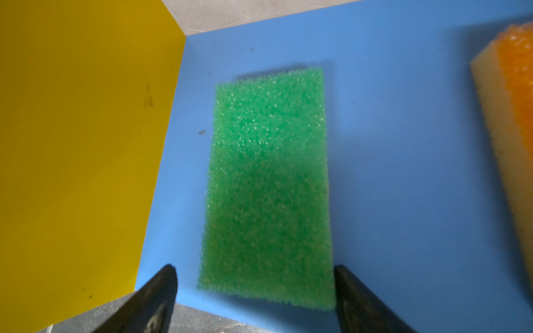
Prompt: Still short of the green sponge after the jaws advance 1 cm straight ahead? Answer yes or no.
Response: yes

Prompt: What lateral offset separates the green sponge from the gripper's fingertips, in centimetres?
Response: It's 0.8 cm right.

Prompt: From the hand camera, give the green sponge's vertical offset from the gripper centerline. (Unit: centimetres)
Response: Moving 3.3 cm up aligns it.

